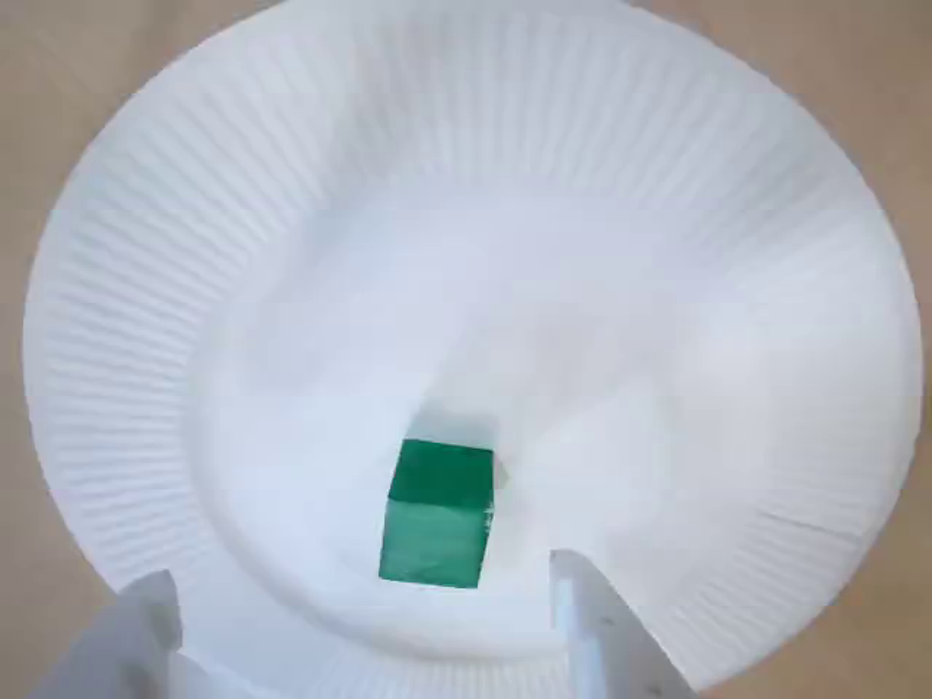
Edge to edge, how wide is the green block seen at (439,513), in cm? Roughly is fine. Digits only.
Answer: 2
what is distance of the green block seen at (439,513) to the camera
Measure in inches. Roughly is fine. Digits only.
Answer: 4
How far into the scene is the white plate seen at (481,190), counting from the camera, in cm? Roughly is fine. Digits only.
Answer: 10
